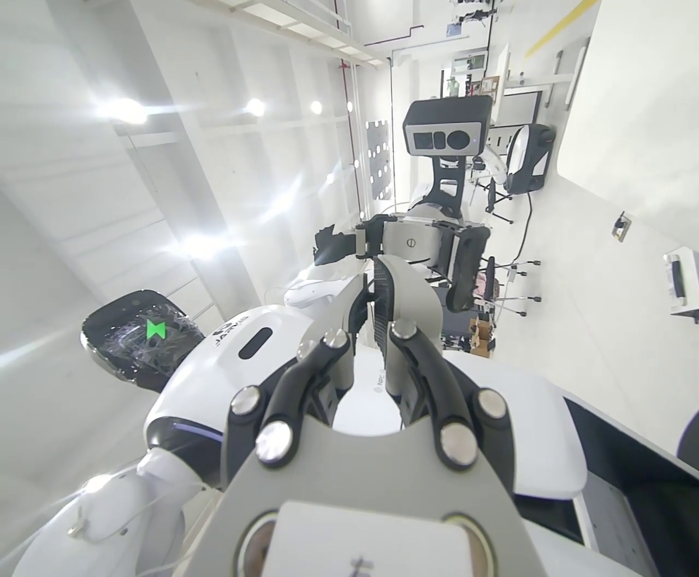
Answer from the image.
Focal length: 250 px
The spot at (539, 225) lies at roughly 2.62m from the camera.
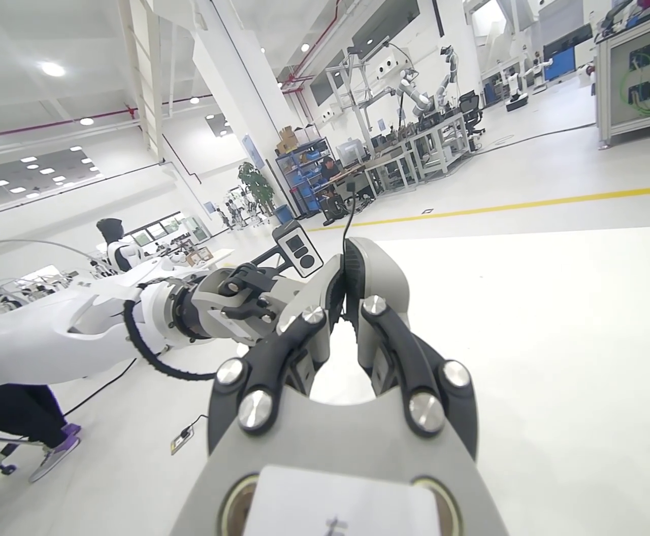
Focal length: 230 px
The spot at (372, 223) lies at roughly 3.31m from the camera.
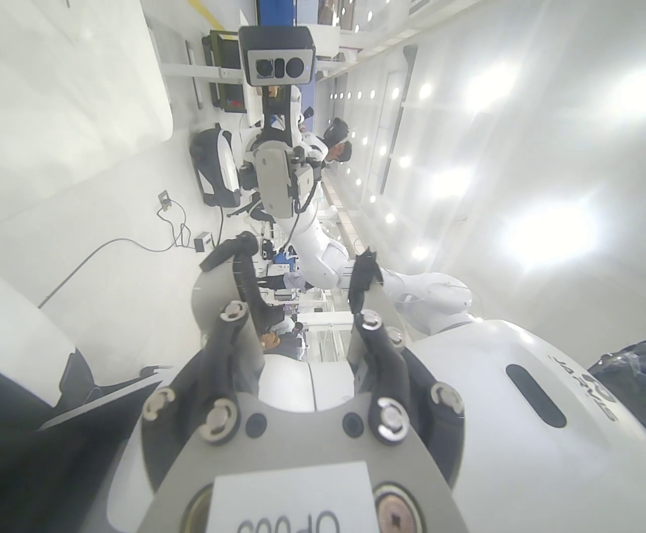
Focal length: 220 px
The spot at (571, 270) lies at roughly 3.32m from the camera.
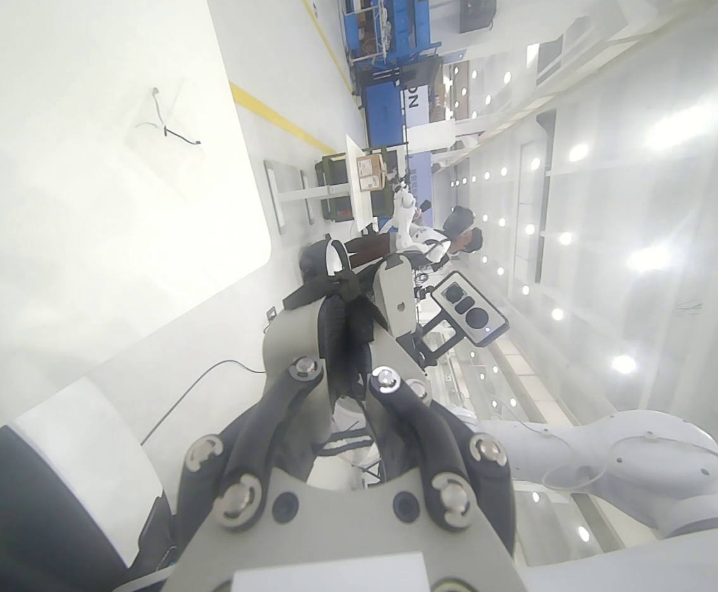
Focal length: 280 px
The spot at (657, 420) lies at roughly 0.37m from the camera.
